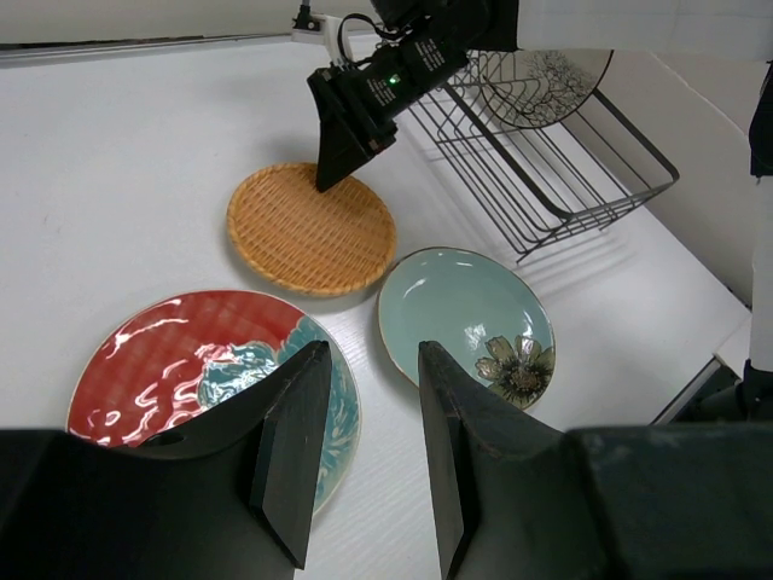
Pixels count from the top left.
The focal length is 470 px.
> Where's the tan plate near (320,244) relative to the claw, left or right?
left
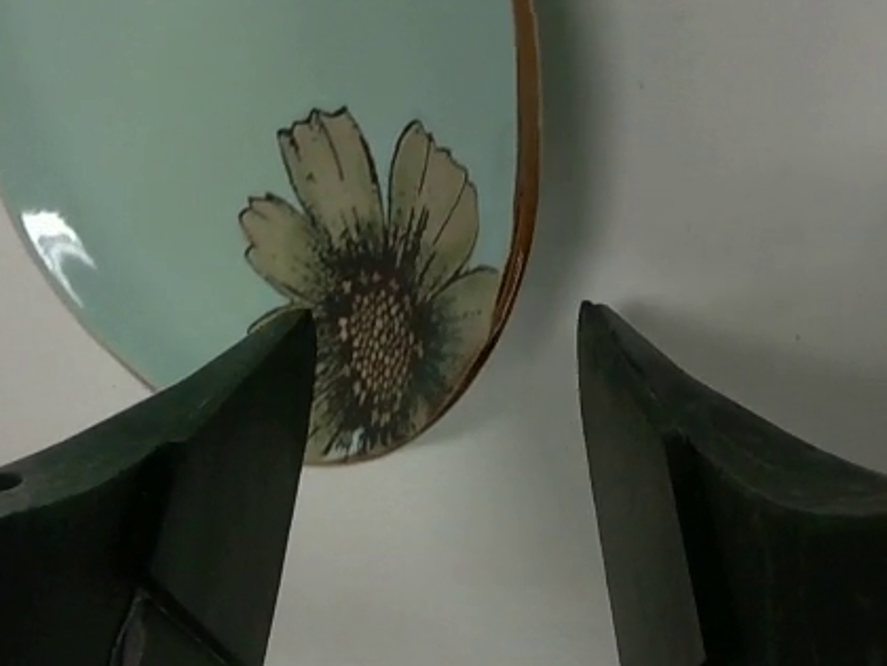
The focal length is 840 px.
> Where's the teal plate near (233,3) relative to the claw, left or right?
left
